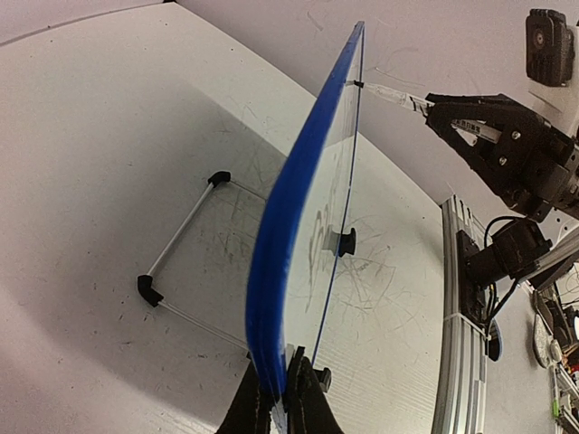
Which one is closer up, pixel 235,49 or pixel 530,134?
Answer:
Pixel 530,134, by the look of it.
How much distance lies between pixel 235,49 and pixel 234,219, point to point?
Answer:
Around 36.9 cm.
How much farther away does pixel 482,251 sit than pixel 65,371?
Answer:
Depth difference is 28.5 cm.
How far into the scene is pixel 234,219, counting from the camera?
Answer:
Close to 29.6 cm.
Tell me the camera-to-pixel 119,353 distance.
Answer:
Looks like 17.8 cm.
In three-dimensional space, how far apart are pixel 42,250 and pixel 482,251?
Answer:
That's roughly 57.5 cm.
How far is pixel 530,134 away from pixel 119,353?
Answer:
32.3 cm or so.
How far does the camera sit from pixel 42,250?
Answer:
About 18.3 cm.
